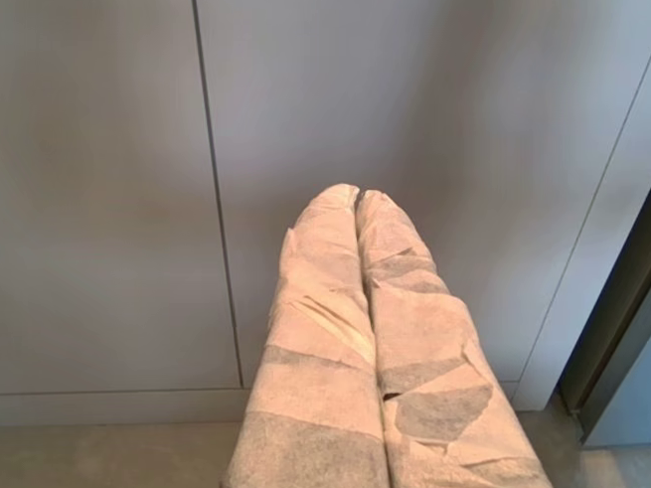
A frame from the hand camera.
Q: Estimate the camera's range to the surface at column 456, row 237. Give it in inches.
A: It's roughly 34.2 in from the lens.
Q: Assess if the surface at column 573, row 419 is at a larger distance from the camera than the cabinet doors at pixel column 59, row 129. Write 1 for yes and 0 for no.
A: 1
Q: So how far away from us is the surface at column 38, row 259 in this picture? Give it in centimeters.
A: Roughly 84.9 cm from the viewpoint.
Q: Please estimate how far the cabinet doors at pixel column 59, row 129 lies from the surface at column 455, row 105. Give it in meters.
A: About 0.435 m apart.
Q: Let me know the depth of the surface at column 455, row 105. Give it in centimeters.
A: 72.2 cm from the camera.
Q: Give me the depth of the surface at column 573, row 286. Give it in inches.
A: The camera is 37.6 in from the surface at column 573, row 286.
